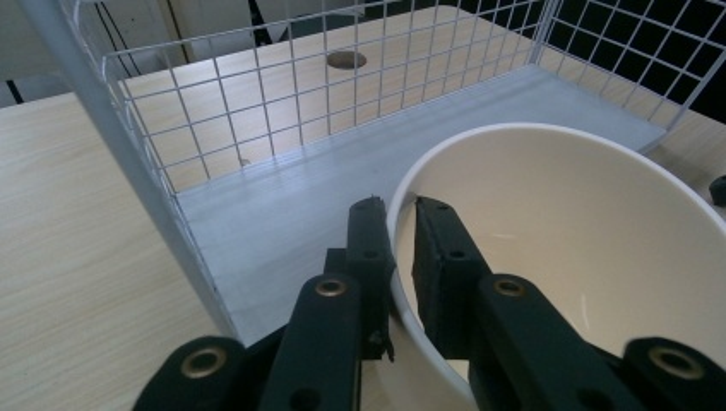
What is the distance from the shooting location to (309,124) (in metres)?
0.34

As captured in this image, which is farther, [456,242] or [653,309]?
[653,309]

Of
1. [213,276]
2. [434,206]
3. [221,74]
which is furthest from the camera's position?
[221,74]

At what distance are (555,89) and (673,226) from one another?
0.946 feet

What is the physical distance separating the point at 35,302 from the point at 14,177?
0.13 metres

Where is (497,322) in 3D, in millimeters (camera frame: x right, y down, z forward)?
(23, 20, 62)

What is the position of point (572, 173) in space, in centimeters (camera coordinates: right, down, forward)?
(9.4, -1.4, 16.6)

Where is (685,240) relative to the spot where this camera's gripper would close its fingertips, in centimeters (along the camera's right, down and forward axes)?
(9.9, 0.4, 1.1)

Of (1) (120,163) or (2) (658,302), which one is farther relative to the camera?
(2) (658,302)

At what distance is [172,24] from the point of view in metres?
1.38

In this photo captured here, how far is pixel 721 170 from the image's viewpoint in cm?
32.2

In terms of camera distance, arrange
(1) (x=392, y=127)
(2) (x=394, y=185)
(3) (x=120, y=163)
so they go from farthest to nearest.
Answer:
(1) (x=392, y=127) → (2) (x=394, y=185) → (3) (x=120, y=163)

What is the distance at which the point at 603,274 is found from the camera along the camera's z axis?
0.552 ft

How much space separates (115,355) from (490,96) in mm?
356

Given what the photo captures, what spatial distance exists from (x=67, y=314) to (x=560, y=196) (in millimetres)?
272

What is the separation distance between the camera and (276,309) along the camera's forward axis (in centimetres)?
20.1

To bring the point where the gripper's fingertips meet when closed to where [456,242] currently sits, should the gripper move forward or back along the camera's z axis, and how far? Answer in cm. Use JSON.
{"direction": "back", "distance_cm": 3.0}

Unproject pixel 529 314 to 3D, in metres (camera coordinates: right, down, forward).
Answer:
(0.028, 0.018, 0.062)

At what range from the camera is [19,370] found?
189 mm

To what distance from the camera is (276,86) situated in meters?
0.39

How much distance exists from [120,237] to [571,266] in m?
0.27

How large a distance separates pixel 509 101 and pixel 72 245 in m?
0.37

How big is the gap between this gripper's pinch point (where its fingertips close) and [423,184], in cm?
4.0

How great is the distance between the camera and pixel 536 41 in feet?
1.32

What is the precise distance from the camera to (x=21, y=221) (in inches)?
10.04

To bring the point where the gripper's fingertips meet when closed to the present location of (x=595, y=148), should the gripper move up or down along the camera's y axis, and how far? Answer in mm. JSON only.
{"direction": "up", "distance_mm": 31}

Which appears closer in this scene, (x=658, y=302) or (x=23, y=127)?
(x=658, y=302)
